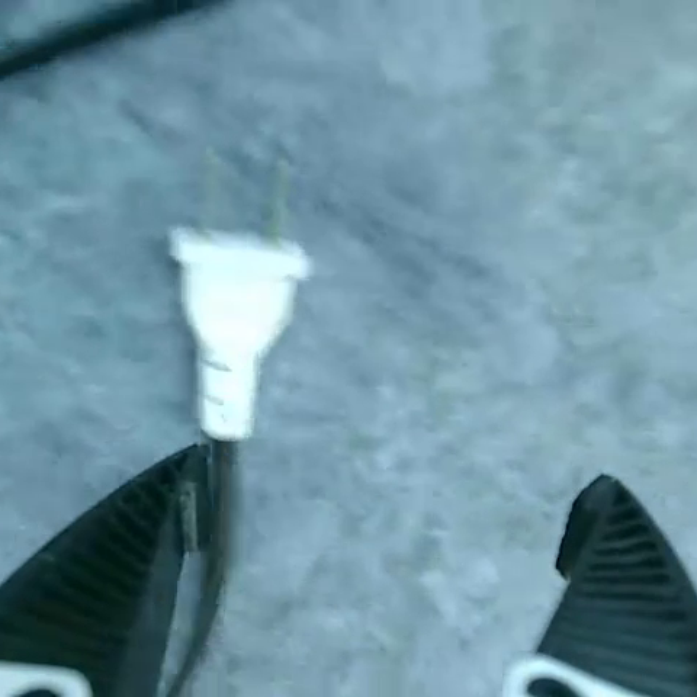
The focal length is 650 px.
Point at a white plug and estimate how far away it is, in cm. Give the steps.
Position in the image: (241, 276)
Edges: (241, 233), (241, 439)
Size in pixels = 439 - 233 = 206 px
True size ~ 4.3 cm
Distance from the camera = focal length * true size / size in pixels = 650 * 4.3 / 206 = 13.6 cm
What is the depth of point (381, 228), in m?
0.122
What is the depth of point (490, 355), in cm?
13.1
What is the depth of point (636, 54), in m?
0.110
